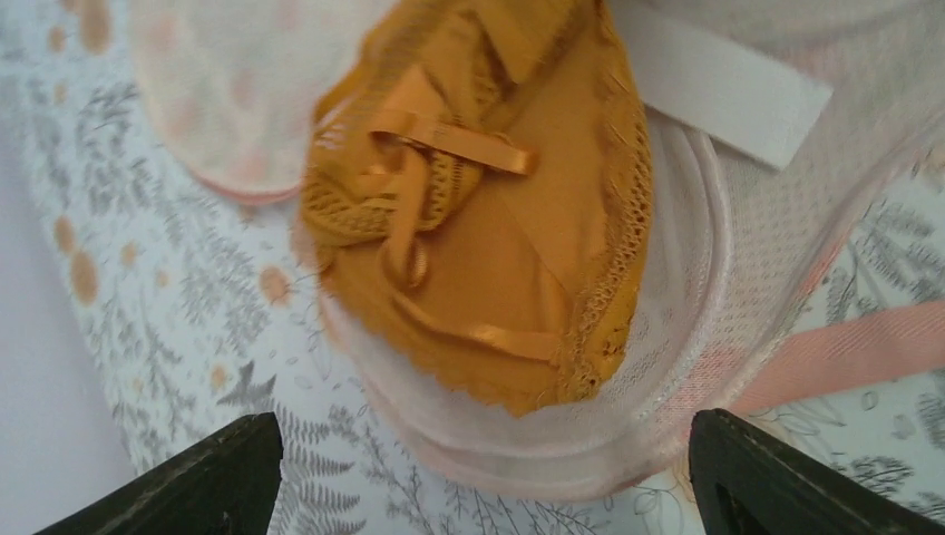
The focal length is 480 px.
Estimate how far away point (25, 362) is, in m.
0.346
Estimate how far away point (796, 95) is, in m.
0.130
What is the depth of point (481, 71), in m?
0.153
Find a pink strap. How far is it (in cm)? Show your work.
Position in the image: (864, 351)
Endpoints: (832, 327), (846, 389)
Size in the image = √((846 - 832)² + (389 - 327)²) = 64 px
Real size ≈ 1.9 cm
Distance from the camera = focal length · real size / size in the image = 480 · 1.9 / 64 = 14.2 cm
